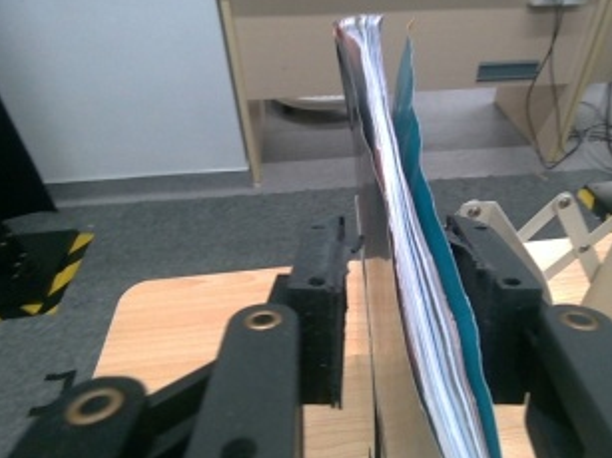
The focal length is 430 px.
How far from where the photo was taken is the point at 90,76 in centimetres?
139.0

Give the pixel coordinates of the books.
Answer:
(397, 235)

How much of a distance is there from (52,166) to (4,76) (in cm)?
32.4

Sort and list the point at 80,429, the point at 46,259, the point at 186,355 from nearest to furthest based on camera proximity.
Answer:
the point at 80,429, the point at 186,355, the point at 46,259

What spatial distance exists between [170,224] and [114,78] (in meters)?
0.487

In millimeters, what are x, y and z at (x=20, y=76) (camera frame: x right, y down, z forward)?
(-851, -459, 1389)

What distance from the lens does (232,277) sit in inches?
17.94

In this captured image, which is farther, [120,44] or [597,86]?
[597,86]

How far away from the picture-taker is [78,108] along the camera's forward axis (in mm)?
1465

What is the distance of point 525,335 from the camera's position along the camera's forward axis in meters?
0.074

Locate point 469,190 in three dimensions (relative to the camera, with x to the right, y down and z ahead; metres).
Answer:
(0.610, -0.145, 1.557)

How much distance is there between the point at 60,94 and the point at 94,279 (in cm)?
59.1

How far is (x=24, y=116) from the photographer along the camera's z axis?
148.0 centimetres

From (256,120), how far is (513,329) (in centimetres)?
165.6

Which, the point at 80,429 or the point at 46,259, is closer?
the point at 80,429

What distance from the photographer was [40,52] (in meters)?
1.340

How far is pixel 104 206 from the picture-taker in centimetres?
164.1

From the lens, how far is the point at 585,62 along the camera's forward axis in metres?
1.383
